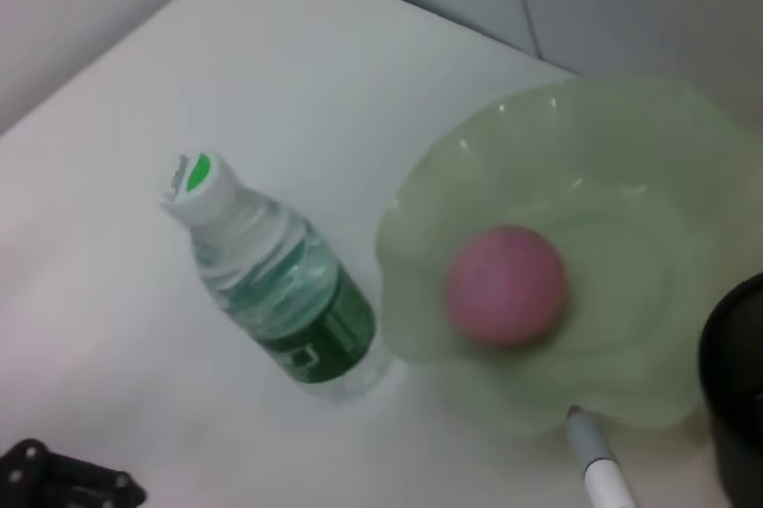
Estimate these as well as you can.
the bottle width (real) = 57 millimeters.
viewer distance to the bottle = 381 millimeters.
